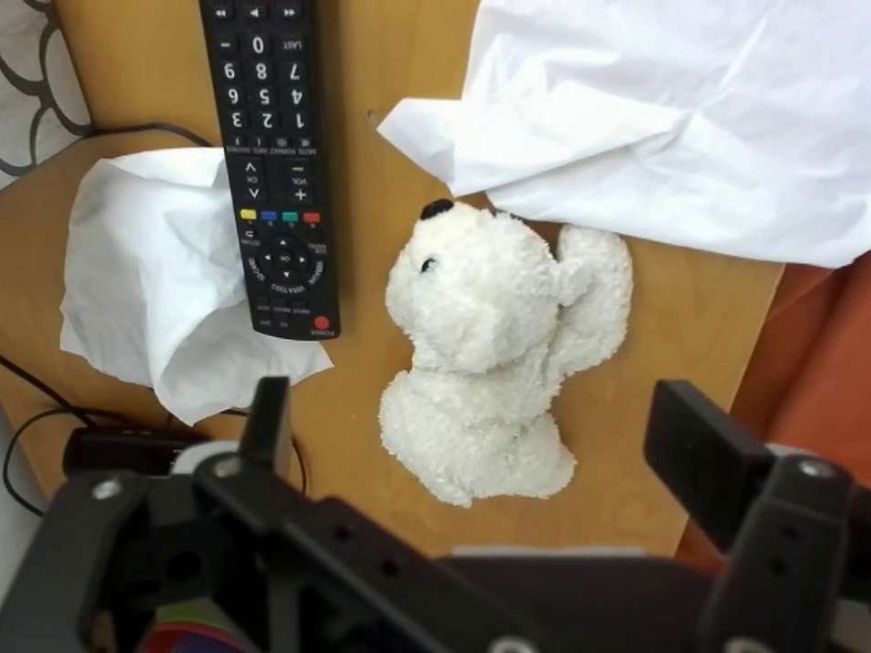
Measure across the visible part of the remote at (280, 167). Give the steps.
Actual size ≈ 4.8 cm
Edge pixels: (227, 172), (325, 164)
Size in the image = √((325 − 227)² + (172 − 164)²) = 98 px
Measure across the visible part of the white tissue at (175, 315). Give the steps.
Actual size ≈ 15.3 cm
Edge pixels: (97, 162), (223, 408)
Size in the image = √((223 − 97)² + (408 − 162)²) = 276 px
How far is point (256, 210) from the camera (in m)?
0.325
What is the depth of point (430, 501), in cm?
45.7
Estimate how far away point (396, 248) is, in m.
0.347
